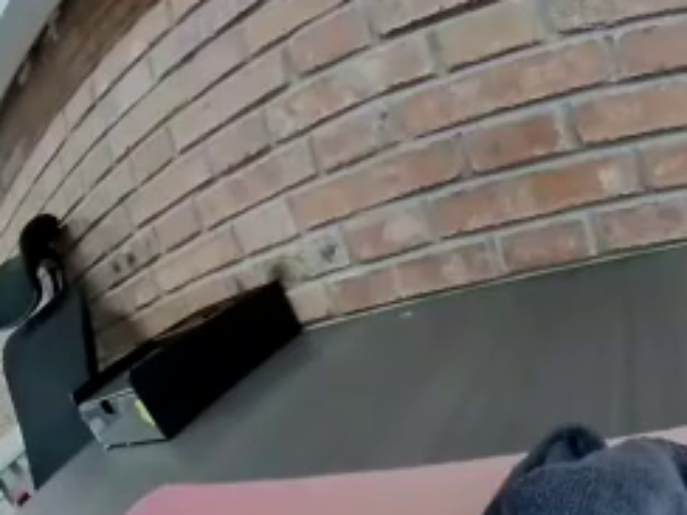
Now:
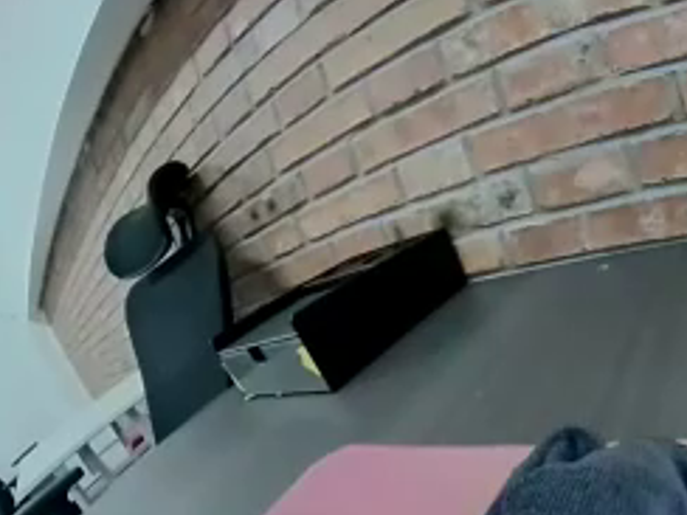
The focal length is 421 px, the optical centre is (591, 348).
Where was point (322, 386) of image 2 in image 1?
[159, 435]
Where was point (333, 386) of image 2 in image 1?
[168, 435]
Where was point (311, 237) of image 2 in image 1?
[165, 290]
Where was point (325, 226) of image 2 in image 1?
[177, 279]
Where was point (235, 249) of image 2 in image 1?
[100, 300]
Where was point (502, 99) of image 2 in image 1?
[317, 163]
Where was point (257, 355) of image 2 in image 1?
[107, 408]
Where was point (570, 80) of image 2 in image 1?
[372, 144]
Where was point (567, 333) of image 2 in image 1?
[347, 381]
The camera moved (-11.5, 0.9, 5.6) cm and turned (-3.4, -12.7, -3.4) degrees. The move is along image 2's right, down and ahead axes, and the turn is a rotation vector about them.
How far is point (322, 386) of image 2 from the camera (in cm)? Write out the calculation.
Match in image 1: (159, 435)
Lens distortion: too large to triangulate
Depth by eye ≈ 35.4 cm
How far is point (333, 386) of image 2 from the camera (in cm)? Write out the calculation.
Match in image 1: (168, 435)
Lens distortion: too large to triangulate
Depth by eye ≈ 35.7 cm
